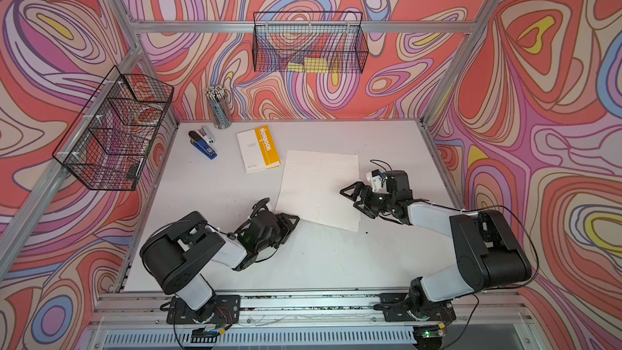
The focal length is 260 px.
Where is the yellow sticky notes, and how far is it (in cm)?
(308, 65), 83.7 cm
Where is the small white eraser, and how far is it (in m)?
(203, 129), 1.156 m
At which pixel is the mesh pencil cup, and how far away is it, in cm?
(216, 94), 106.7 cm
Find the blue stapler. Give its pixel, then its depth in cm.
(195, 138), 108.6 cm
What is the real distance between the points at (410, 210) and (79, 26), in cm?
99.4
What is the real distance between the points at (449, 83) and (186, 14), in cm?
104.5
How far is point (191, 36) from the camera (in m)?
0.953
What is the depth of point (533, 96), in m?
0.712
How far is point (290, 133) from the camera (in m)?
1.207
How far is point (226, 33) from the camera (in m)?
0.955
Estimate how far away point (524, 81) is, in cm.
74.4
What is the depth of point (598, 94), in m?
0.567
